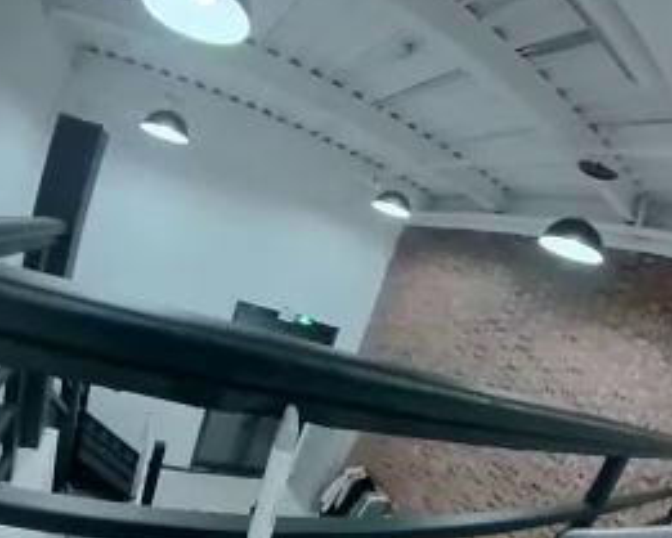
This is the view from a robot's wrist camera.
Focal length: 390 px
measured depth of the spot at pixel (83,202) - 3.8 feet.
the spot at pixel (202,474) depth value - 19.3 feet.
camera depth of the handle seen at (279,469) - 1.1 feet.
distant one of the spot at pixel (176,451), the spot at pixel (32,317) - The spot at pixel (176,451).
distance camera to the spot at pixel (271,384) - 1.2 feet.
measured depth of the spot at pixel (387,328) - 21.6 feet.
